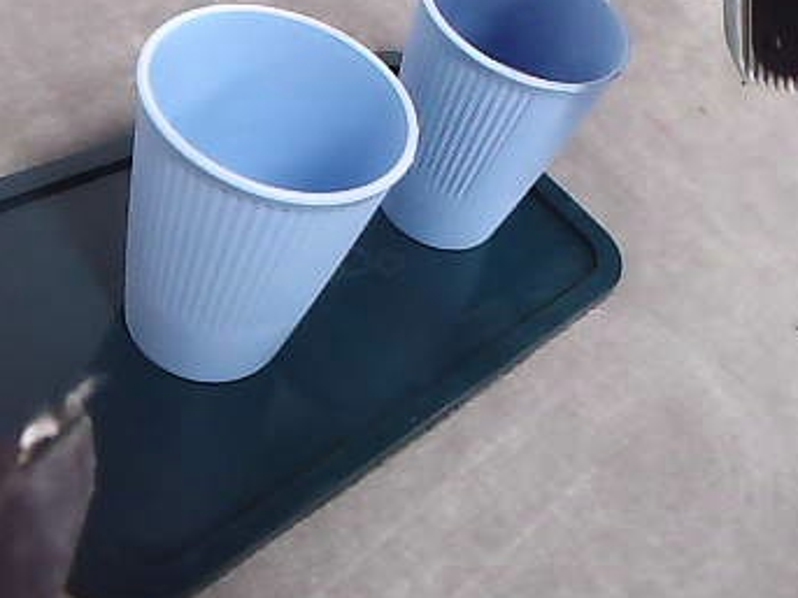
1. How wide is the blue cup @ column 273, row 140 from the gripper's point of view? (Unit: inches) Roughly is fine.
3
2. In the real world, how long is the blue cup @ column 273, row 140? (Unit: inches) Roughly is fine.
5
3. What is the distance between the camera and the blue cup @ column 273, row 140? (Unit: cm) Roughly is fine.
37
